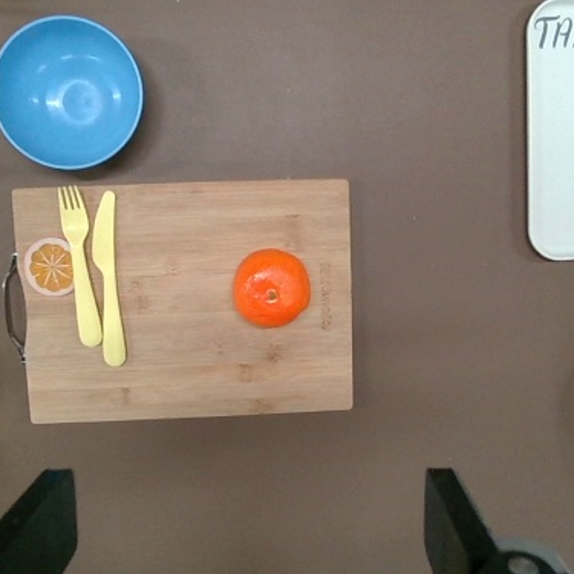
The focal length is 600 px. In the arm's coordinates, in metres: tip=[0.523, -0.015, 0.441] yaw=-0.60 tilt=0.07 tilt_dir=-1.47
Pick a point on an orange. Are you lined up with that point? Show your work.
Orange: pixel (273, 288)
Where the gripper would land: (260, 268)
Error right in the image ≈ 0.011 m
Error up in the image ≈ -0.018 m
Image right, in the arm's axes = (cos(yaw), sin(yaw)) = (cos(-0.60), sin(-0.60)) = (0.825, -0.565)
Image up, in the arm's axes = (-sin(yaw), cos(yaw)) = (0.565, 0.825)
Move = error right · image right + error up · image up = 0.011 · (0.825, -0.565) + (-0.018) · (0.565, 0.825) = (-0.001, -0.021) m
New position = tip + move = (0.523, -0.015) + (-0.001, -0.021) = (0.522, -0.036) m
Length of the move = √((-0.001)² + (-0.021)²) = 0.021 m
Lined up (within 0.02 m)? 0.021 ≥ 0.02, so no
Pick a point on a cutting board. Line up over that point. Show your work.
Cutting board: pixel (201, 362)
Where the gripper would land: (260, 268)
Error right in the image ≈ -0.063 m
Error up in the image ≈ -0.101 m
Image right, in the arm's axes = (cos(yaw), sin(yaw)) = (cos(-0.60), sin(-0.60)) = (0.825, -0.565)
Image up, in the arm's axes = (-sin(yaw), cos(yaw)) = (0.565, 0.825)
Move = error right · image right + error up · image up = -0.063 · (0.825, -0.565) + (-0.101) · (0.565, 0.825) = (-0.109, -0.048) m
New position = tip + move = (0.523, -0.015) + (-0.109, -0.048) = (0.414, -0.063) m
Length of the move = √((-0.109)² + (-0.048)²) = 0.119 m
Lined up already (within 0.02 m)? 0.119 ≥ 0.02, so no
